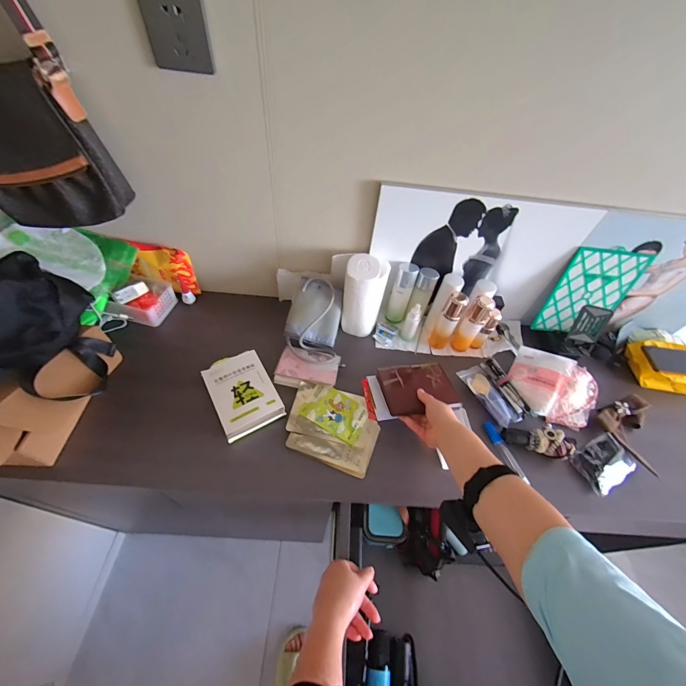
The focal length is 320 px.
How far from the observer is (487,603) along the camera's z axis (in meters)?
0.606

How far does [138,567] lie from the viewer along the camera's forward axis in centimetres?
107.3

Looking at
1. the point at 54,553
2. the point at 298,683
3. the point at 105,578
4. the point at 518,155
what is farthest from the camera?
the point at 518,155

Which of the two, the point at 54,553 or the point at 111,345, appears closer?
the point at 111,345

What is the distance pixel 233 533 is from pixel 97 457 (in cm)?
75.6

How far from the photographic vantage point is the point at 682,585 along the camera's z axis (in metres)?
1.253

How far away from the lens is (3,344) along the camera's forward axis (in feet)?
1.607

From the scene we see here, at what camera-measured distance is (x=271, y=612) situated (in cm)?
110.4

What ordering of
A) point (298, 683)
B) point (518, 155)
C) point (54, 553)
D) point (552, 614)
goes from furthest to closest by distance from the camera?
point (518, 155) > point (54, 553) > point (298, 683) > point (552, 614)

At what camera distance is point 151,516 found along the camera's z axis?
1107mm

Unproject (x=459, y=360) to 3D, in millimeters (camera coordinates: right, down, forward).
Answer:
(292, 42, 785)

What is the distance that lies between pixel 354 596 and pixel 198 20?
84.3 centimetres

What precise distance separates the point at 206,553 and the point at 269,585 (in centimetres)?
25.3

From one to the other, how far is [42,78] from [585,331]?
109.4 centimetres

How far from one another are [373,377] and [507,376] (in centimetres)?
32.3

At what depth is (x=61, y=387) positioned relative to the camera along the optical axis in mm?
533

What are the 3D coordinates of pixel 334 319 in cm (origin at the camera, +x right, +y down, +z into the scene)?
(-1.9, -5.8, 73.9)

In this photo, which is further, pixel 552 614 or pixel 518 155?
pixel 518 155

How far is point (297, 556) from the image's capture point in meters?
1.149

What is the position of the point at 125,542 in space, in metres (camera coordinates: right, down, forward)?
(-0.725, 0.663, 1.081)

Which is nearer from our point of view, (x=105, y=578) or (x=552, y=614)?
(x=552, y=614)

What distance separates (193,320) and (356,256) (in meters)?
0.438

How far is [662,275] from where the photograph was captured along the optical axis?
71.7 centimetres
